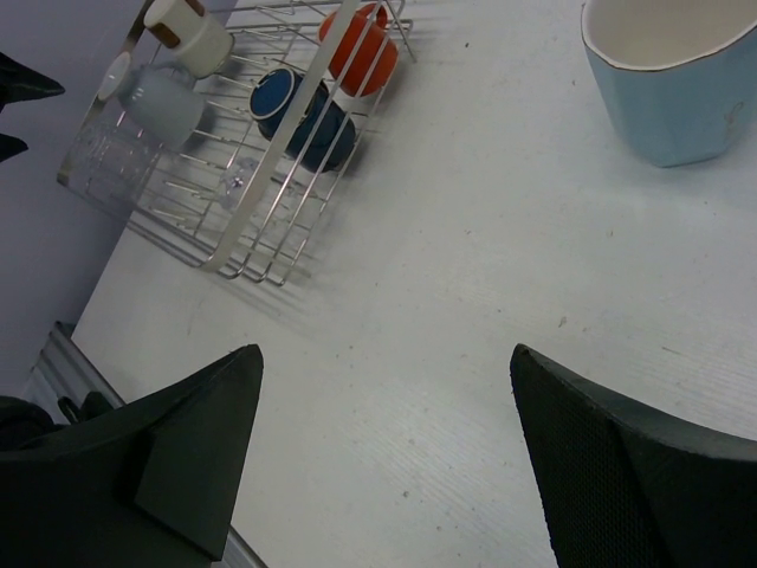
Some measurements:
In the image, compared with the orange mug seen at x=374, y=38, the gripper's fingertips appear lower.
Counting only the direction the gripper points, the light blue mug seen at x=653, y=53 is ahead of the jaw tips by 16 cm.
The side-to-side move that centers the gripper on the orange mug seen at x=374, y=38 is 1 cm left.
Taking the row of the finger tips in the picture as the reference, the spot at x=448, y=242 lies above it.
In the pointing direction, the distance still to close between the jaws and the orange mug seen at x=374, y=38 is 34 cm.
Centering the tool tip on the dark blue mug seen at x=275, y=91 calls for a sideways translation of 9 cm left.
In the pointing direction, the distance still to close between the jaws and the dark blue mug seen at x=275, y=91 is 28 cm.
